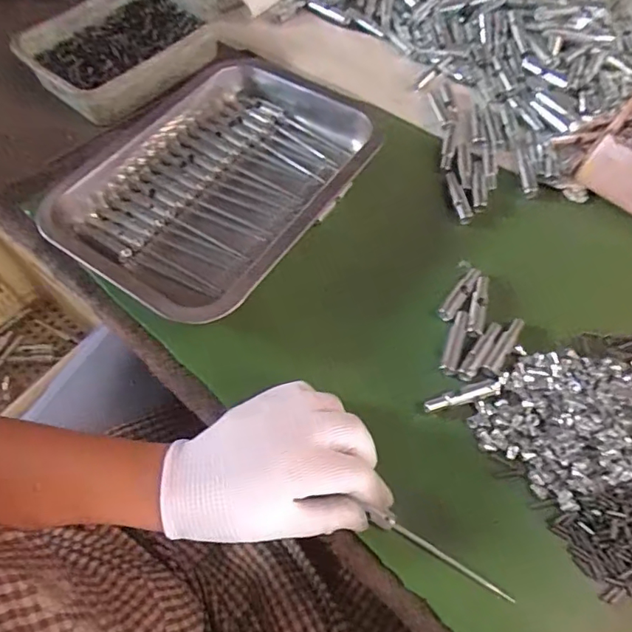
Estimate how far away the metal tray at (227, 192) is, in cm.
43.9
